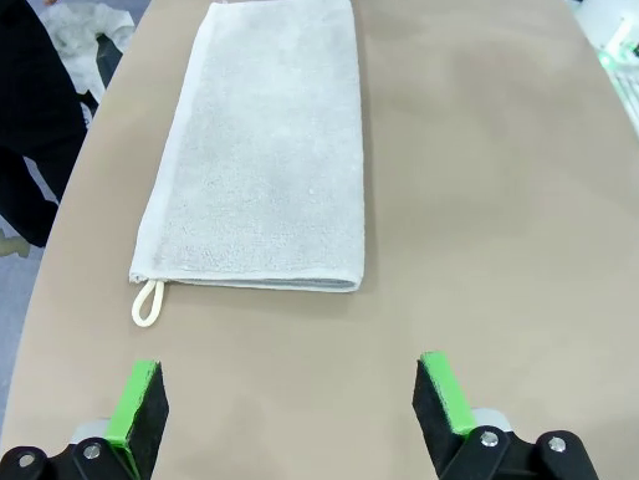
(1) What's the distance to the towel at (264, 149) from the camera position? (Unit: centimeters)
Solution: 39 cm
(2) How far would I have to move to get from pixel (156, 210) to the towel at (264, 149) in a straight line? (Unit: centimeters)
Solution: 11 cm
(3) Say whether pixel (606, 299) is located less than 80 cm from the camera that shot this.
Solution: yes
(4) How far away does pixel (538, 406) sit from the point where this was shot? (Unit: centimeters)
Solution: 29 cm
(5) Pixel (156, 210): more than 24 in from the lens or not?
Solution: no
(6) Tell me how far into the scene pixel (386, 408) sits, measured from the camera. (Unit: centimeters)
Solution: 29 cm
